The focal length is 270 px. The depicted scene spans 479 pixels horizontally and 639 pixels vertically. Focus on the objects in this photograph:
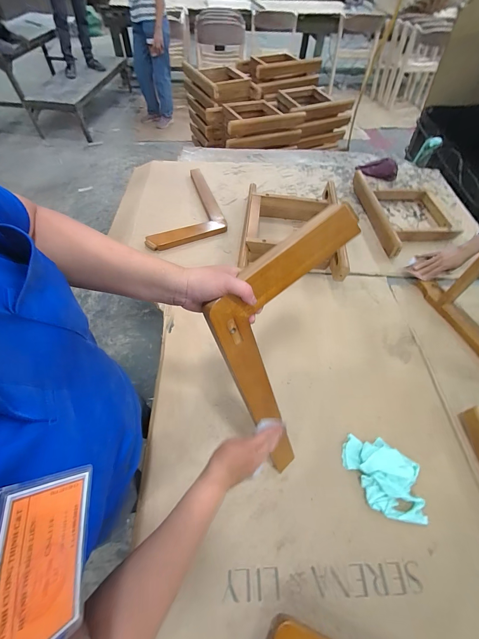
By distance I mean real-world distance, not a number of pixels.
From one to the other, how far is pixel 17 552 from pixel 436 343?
3.148 ft

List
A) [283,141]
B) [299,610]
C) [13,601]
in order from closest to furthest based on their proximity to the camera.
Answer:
[13,601]
[299,610]
[283,141]

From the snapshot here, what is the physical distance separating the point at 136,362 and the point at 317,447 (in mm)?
1088

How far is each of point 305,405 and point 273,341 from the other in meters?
0.188

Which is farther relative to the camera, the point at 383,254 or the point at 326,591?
the point at 383,254

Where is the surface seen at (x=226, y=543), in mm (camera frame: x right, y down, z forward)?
(-27, 444, 532)

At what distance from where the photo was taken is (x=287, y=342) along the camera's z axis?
2.488ft

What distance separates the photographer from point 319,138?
1.727 m

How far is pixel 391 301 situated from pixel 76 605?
37.62 inches

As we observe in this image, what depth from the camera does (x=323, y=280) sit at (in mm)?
896

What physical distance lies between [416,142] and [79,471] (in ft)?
8.920

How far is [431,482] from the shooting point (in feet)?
1.955

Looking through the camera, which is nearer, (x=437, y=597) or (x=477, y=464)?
(x=437, y=597)

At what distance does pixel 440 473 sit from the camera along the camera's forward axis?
1.977 ft

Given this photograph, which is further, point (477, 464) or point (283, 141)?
point (283, 141)

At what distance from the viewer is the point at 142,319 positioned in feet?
5.159

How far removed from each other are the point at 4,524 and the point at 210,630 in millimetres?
529

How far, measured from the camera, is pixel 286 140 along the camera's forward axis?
62.84 inches

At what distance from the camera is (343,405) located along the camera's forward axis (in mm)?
679

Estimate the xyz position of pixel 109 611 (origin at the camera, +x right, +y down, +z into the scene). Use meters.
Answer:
(-0.141, 0.315, 0.289)

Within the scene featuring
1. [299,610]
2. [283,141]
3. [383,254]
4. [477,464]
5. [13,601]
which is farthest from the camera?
[283,141]

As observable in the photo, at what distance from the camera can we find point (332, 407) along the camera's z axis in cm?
67.6

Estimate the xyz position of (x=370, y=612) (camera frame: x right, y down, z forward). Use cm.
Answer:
(23.5, 52.6, 48.1)
